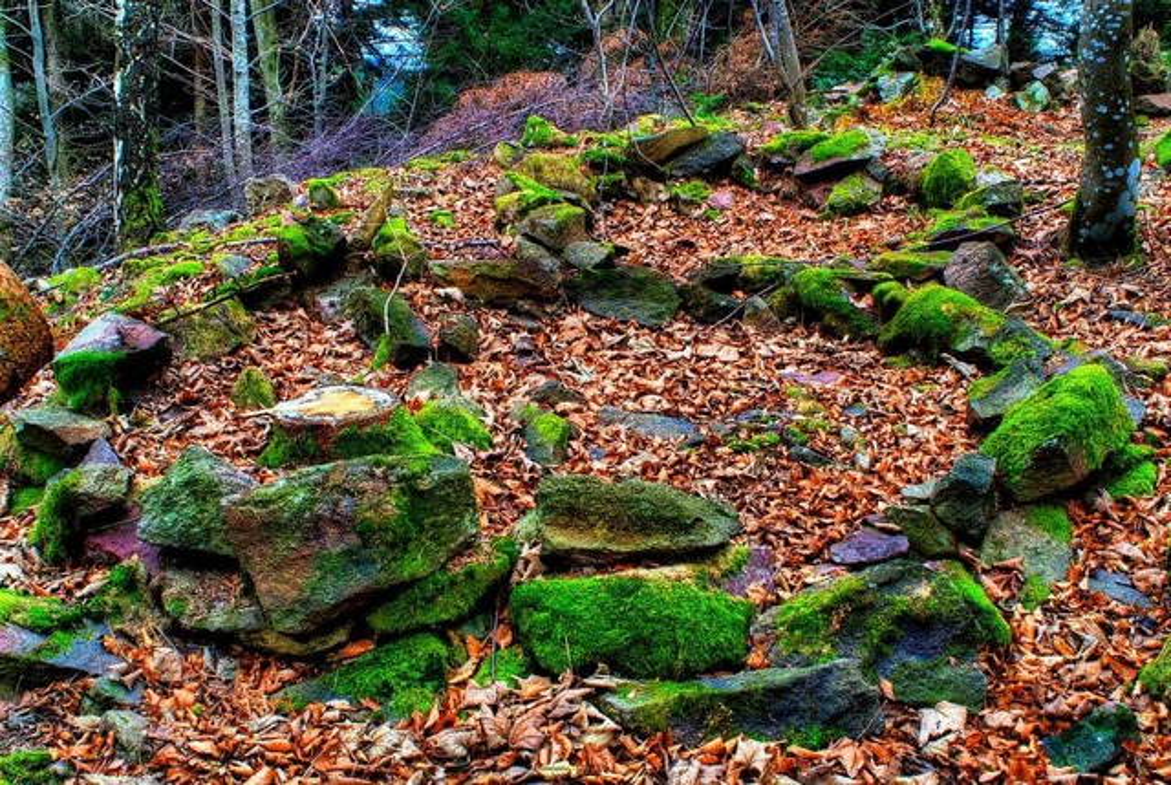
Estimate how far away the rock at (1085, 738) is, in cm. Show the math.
Opposite edges: (1052, 765), (1135, 714)
Actual span ≈ 39.0 cm
Span in pixels = √((1135 − 1052)² + (765 − 714)²) = 97 px
Focal length ≈ 860 px
Distance = focal length × actual span / span in pixels = 860 × 39.0 / 97 = 345.8 cm
